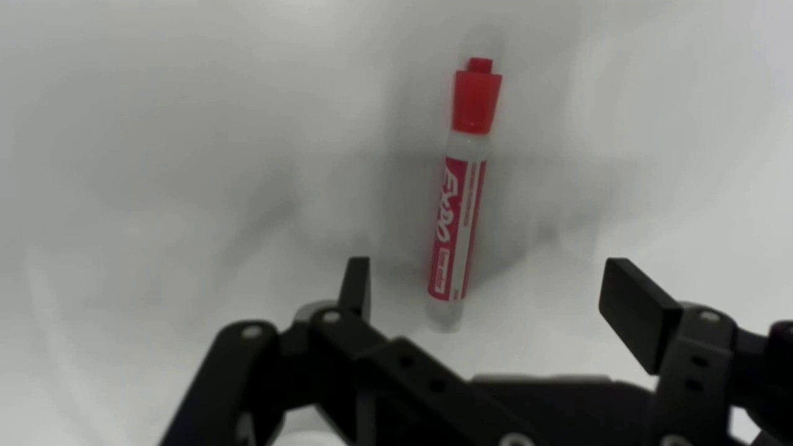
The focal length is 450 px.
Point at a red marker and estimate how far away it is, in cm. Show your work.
Pixel: (459, 204)
Edges: (437, 322), (481, 57)
Apparent size = sqrt((481 - 437)^2 + (322 - 57)^2) = 269 px
True size ≈ 11.5 cm
Depth = focal length * true size / apparent size = 450 * 11.5 / 269 = 19.2 cm
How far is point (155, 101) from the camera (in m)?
0.165
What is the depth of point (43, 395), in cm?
20.2
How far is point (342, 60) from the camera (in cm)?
17.0
